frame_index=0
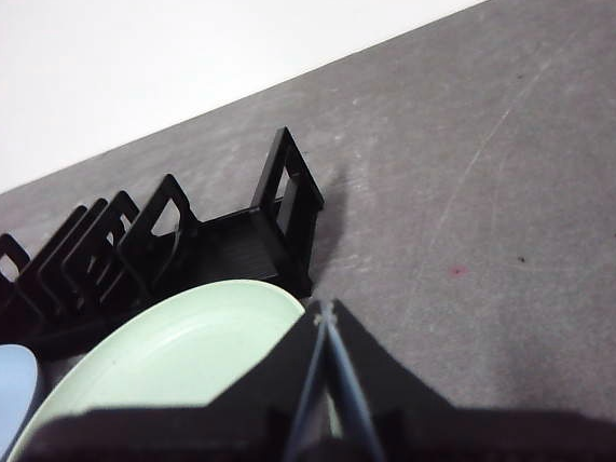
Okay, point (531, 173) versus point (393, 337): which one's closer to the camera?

point (393, 337)

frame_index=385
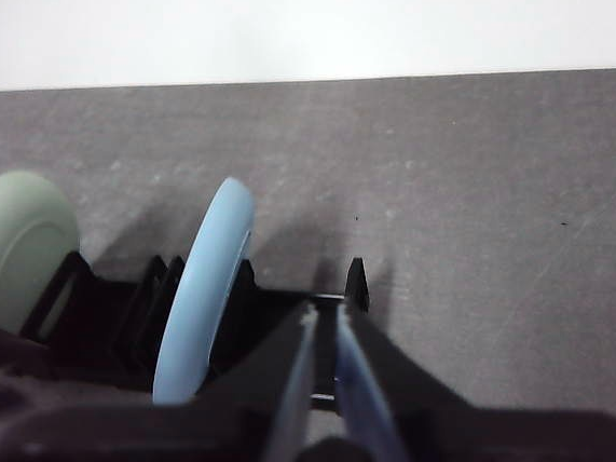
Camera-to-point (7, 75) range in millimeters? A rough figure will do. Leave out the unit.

903

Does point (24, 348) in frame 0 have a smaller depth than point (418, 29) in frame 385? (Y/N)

Y

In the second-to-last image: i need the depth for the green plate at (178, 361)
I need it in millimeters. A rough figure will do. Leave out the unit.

317

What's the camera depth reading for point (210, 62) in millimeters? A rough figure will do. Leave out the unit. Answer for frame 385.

797

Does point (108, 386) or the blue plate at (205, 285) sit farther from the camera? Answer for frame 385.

point (108, 386)

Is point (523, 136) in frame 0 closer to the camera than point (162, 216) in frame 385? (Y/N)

Y

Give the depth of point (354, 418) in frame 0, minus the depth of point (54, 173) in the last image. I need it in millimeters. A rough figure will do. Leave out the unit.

-648

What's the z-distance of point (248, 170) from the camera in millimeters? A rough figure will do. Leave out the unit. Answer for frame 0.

561

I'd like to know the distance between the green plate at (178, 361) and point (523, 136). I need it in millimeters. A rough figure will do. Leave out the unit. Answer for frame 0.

305

